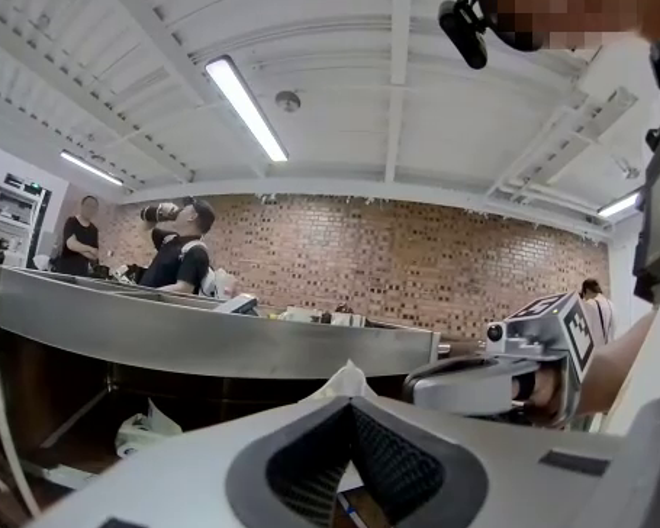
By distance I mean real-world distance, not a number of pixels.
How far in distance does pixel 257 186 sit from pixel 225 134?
0.694 meters

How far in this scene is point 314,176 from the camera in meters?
2.489

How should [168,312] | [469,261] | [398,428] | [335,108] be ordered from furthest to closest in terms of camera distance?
[469,261] → [335,108] → [168,312] → [398,428]

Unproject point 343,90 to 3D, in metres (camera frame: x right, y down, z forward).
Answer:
(0.090, -1.307, 1.448)

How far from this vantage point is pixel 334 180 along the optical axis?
95.84 inches

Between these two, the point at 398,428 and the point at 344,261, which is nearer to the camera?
the point at 398,428

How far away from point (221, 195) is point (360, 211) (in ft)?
5.729

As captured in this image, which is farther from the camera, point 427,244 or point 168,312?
point 427,244

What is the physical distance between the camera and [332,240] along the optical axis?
235.5 cm

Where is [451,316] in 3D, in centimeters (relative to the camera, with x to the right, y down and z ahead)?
(125.1, 52.1, 201.8)

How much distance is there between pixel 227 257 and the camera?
2.440 m

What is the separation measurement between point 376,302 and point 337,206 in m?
1.129

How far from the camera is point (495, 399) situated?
107mm

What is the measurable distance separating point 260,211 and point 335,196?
889mm

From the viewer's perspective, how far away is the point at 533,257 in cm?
197.9

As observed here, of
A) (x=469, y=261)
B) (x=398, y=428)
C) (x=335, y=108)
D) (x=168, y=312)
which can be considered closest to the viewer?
(x=398, y=428)

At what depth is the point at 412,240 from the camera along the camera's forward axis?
2.233 meters

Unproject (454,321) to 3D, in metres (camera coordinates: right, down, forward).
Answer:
(1.282, 0.565, 2.004)

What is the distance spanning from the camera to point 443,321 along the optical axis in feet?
6.640

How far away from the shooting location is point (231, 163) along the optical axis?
98.95 inches

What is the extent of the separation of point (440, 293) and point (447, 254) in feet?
1.394

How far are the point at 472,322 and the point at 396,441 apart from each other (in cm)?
245.2

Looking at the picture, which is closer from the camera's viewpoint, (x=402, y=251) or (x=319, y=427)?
(x=319, y=427)
